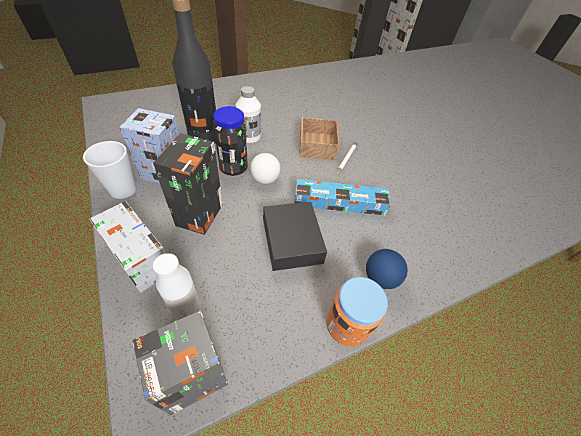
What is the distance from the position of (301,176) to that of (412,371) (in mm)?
800

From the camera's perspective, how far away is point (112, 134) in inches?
30.09

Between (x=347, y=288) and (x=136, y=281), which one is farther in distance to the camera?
(x=136, y=281)

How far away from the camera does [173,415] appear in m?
0.413

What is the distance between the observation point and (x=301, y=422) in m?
0.933

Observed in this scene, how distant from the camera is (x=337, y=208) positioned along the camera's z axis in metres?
0.659

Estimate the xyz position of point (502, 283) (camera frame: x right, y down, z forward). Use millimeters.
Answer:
(888, 275, 1292)

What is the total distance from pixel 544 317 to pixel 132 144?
153.0 centimetres

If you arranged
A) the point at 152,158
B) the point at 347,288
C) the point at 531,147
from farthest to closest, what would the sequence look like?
1. the point at 531,147
2. the point at 152,158
3. the point at 347,288

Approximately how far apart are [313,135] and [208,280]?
1.561 ft

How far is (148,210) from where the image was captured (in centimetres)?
62.6

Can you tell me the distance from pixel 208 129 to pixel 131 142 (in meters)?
0.186

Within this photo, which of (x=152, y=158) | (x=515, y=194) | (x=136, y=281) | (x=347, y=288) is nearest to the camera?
(x=347, y=288)

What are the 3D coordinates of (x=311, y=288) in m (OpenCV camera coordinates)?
(0.038, 0.124, 0.545)

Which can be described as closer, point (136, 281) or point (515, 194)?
point (136, 281)

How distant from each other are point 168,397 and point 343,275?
0.334 metres

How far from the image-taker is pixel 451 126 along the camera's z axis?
2.963 feet

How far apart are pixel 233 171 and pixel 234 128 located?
0.356 ft

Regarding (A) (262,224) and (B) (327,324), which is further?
(A) (262,224)

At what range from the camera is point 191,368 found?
34.1cm

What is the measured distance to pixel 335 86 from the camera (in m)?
0.996

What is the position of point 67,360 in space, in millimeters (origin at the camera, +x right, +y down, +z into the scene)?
(-716, 455, 991)

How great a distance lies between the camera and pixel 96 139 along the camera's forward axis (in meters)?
0.750
